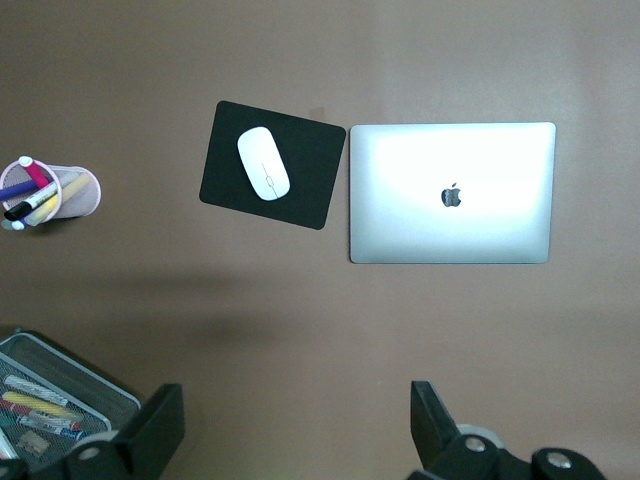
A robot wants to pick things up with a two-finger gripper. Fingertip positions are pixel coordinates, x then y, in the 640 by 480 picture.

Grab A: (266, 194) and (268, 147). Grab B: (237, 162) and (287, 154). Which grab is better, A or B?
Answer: B

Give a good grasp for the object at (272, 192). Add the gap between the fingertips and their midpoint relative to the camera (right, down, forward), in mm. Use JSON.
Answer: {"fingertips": [[242, 174], [287, 156]], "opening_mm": 76, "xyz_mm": [-91, -124, 606]}

